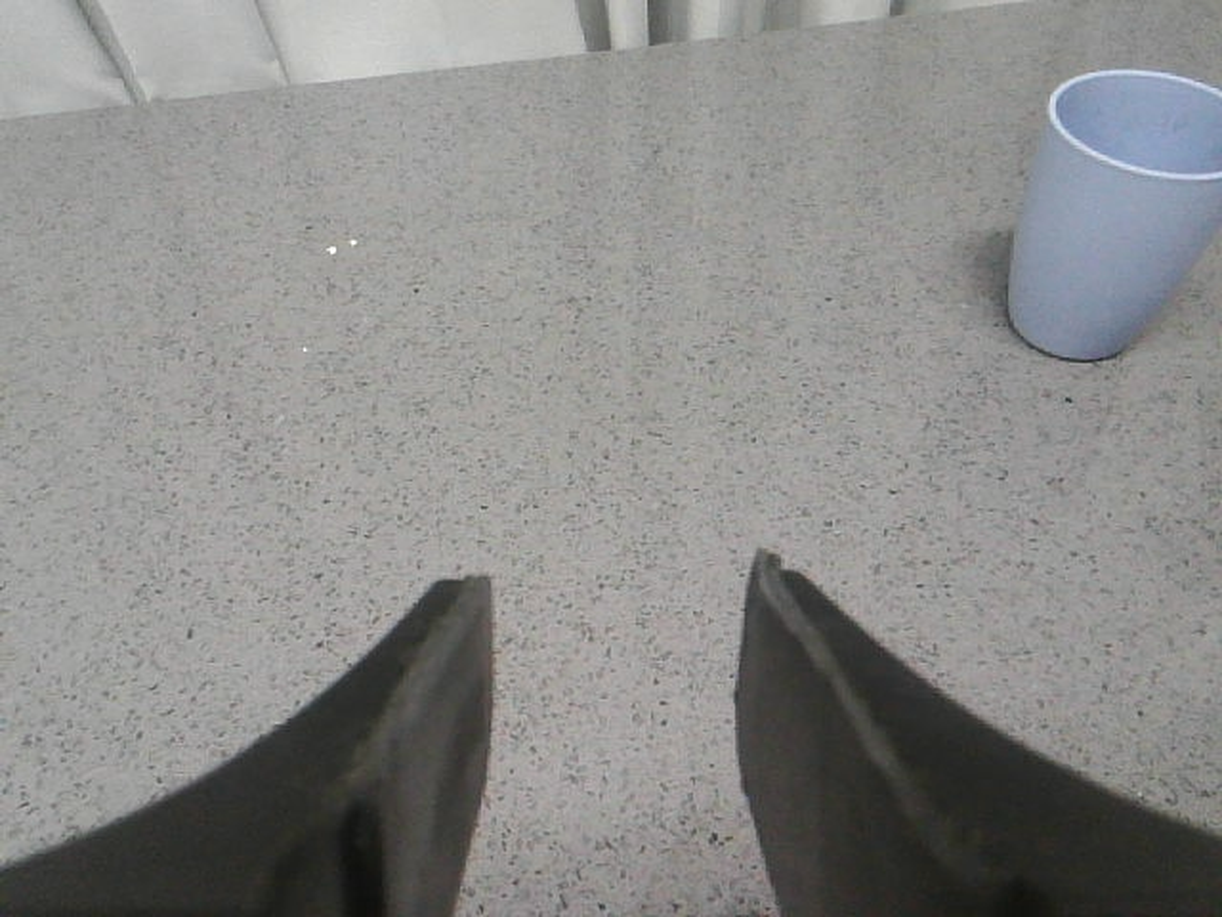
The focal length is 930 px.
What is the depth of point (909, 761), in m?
0.07
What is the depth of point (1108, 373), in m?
0.42
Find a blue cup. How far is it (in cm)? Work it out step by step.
Location: (1108, 214)
Edges: (1084, 360), (1158, 71)
Apparent size = √((1158 - 1084)² + (360 - 71)²) = 298 px
Actual size ≈ 12.1 cm
Distance from the camera = focal length · actual size / apparent size = 930 · 12.1 / 298 = 37.8 cm
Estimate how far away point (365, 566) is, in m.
0.36
